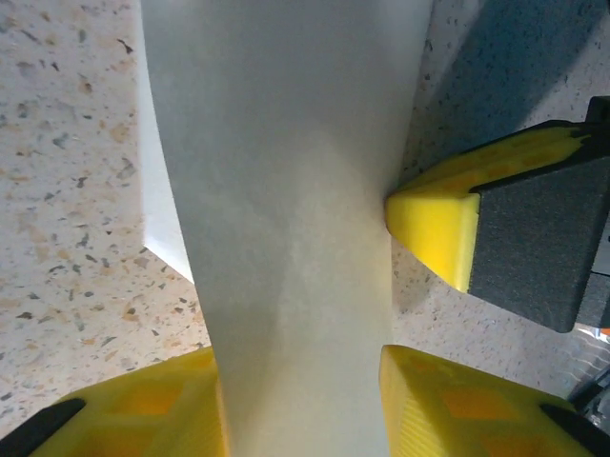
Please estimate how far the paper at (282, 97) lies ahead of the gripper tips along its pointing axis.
4.4 cm

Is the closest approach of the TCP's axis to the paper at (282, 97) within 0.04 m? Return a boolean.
false

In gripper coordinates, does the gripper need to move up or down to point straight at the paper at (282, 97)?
up

